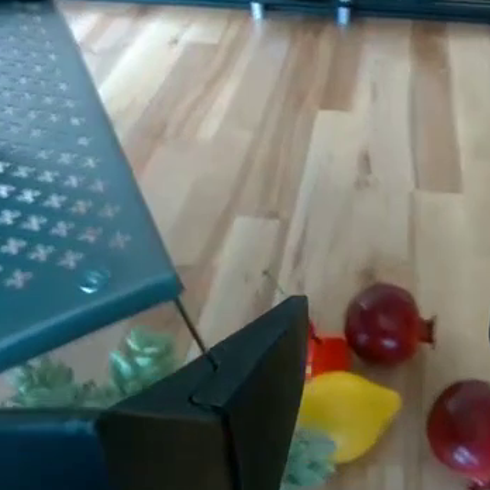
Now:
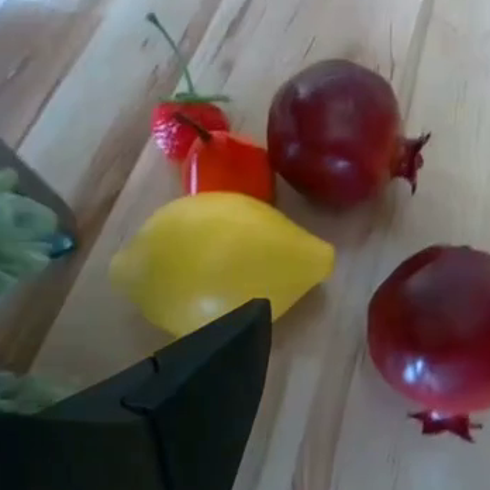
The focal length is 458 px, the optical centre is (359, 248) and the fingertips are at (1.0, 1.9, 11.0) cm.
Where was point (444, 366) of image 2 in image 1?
[477, 449]
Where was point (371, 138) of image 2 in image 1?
[406, 325]
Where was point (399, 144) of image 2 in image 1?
[421, 324]
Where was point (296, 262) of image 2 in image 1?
[380, 406]
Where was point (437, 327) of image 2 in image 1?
[468, 427]
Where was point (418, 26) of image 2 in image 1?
[409, 242]
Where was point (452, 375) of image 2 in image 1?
[482, 453]
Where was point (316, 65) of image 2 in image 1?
[366, 287]
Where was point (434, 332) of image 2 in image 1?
[467, 431]
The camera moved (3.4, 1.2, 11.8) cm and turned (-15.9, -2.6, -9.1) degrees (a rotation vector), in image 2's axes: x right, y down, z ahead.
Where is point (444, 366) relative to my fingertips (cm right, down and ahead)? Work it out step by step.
Match in image 1: (477, 449)
Lens distortion: small, but the parallax is too slight for a reliable depth
Depth by eye: about 12.1 cm
Right of the camera = (x - centre x) * depth / focal length = (444 - 359) * 12.1 / 458 = 2.2 cm
Down from the camera = (y - centre y) * depth / focal length = (366 - 248) * 12.1 / 458 = 3.1 cm
Offset = (right, down, depth) - fingertips = (2.2, 3.1, 12.1) - (1.0, 1.9, 11.0) = (1.2, 1.2, 1.1) cm
Between the fingers? maybe
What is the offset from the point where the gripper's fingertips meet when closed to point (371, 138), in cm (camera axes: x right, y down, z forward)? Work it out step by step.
Match in image 1: (406, 325)
Lens distortion: small
Corrected for the turn = (406, 325) rotated by (15.9, 2.6, 9.1) degrees = (424, 206)
Shift in y = 206 - 138 = 68 px
Pixels from centre = 206 - 248 = -42 px
Depth = (focal length * move down - pixels from centre * move ahead) / shift = (458 * 1.2 - (-42) * 11.8) / 68 = (549.6 - (-495.6)) / 68 = 1045.2 / 68 = 15.4 cm
Right of the camera = (x - centre x) * depth / focal length = (371 - 359) * 15.4 / 458 = 0.4 cm
Down from the camera = (y - centre y) * depth / focal length = (138 - 248) * 15.4 / 458 = -3.7 cm
Offset = (right, down, depth) - fingertips = (0.4, -3.7, 15.4) - (1.0, 1.9, 11.0) = (-0.6, -5.6, 4.4) cm
Between the fingers? no
